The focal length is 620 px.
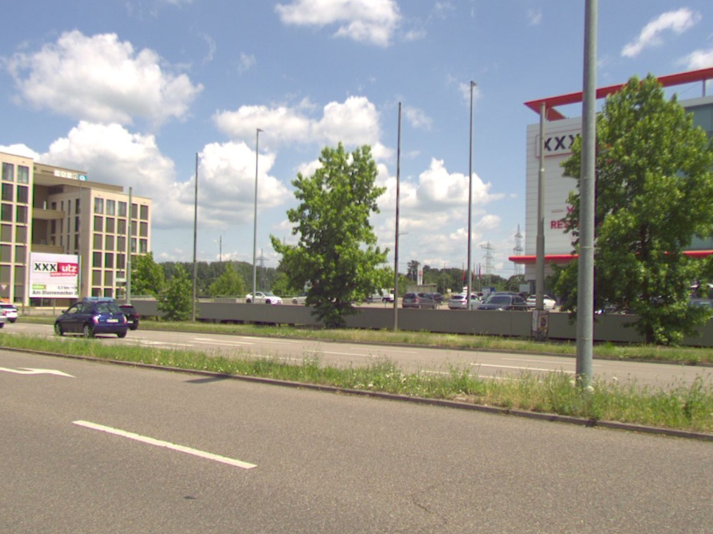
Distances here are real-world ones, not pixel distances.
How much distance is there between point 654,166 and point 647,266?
380 cm

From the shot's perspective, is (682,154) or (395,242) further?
(395,242)

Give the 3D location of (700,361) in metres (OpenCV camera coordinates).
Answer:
(9.87, 2.65, 18.40)

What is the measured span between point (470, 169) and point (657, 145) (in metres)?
13.3

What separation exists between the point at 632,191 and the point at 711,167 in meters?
2.83

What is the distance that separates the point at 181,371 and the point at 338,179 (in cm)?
2494

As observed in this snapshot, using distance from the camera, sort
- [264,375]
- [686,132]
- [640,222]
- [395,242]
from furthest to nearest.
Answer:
1. [395,242]
2. [686,132]
3. [640,222]
4. [264,375]

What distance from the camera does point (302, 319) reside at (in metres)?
42.4

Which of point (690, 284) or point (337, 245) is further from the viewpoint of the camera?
point (337, 245)

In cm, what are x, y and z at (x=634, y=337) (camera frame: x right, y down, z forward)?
(1315, 326, 3016)

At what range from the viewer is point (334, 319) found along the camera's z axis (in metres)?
33.9

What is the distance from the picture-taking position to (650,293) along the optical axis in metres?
24.9

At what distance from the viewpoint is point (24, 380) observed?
10.5m

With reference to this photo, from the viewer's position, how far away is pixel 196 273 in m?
41.4

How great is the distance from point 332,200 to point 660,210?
15478 mm

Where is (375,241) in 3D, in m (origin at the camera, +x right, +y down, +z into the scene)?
(0.98, -1.34, 33.90)

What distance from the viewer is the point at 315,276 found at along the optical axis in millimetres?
34671

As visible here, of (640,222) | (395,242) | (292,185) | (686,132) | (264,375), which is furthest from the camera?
(292,185)

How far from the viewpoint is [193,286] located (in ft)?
135

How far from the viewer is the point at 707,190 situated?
22.8 metres

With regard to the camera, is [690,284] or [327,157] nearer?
[690,284]

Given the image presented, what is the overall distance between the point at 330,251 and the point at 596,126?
2613cm

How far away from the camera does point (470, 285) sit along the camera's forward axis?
1412 inches
